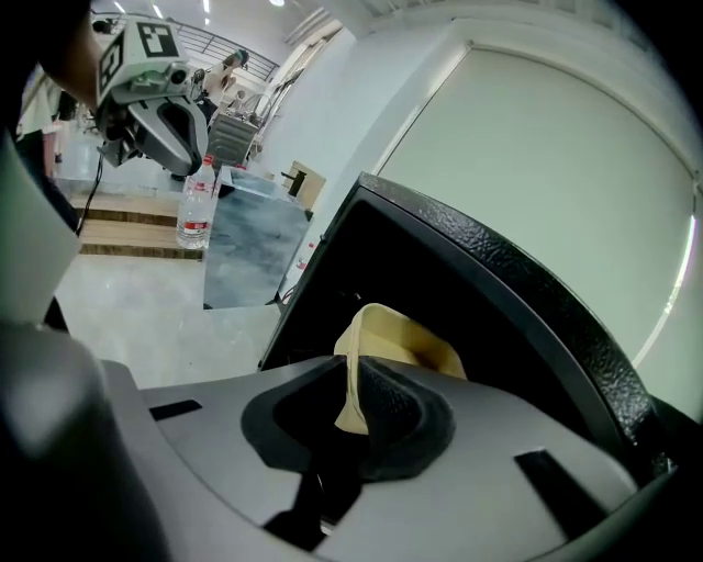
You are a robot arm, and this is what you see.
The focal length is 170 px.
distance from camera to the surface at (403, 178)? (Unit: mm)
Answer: 896 mm.
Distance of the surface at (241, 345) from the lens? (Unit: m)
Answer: 0.890 m.
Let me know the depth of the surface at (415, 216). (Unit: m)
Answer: 0.124 m.
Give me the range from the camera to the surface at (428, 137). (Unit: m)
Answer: 0.779 m.
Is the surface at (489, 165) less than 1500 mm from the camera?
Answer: Yes.
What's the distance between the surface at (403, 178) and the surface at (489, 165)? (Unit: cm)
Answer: 48.5 cm.
